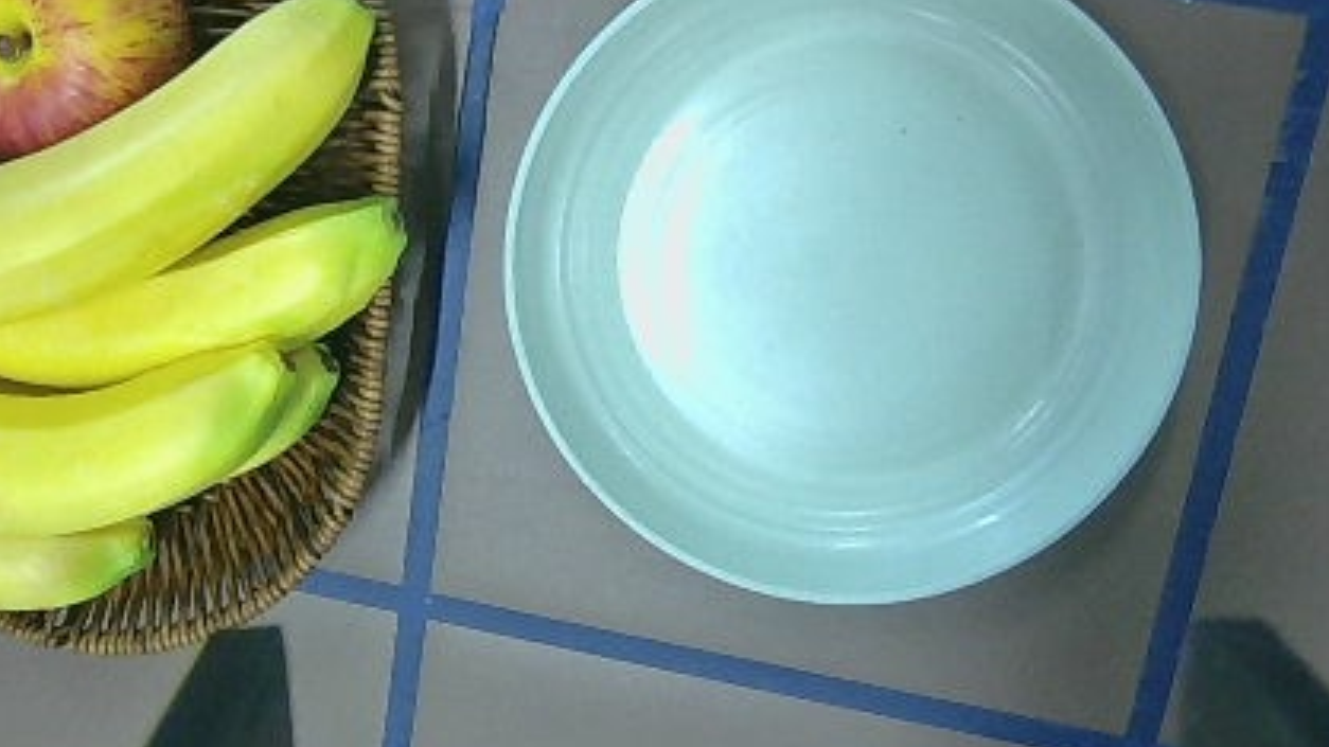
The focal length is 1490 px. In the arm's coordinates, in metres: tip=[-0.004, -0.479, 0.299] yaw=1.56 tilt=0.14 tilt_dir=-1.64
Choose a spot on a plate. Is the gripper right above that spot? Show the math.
Plate: at (850, 252)
Where the gripper would land: (825, 230)
Offset right in the image ≈ 0.008 m
Offset up in the image ≈ -0.006 m
Image right, in the arm's axes = (cos(yaw), sin(yaw)) = (cos(1.56), sin(1.56)) = (0.011, 1.000)
Image up, in the arm's axes = (-sin(yaw), cos(yaw)) = (-1.000, 0.011)
Move = offset right * image right + offset up * image up = 0.008 * (0.011, 1.000) + (-0.006) * (-1.000, 0.011) = (0.006, 0.008) m
Goal = tip + move = (-0.004, -0.479) + (0.006, 0.008) = (0.002, -0.471) m
Length of the move = sqrt(0.006^2 + 0.008^2) = 0.010 m
Lined up (within 0.02 m)? 0.010 < 0.02, so yes
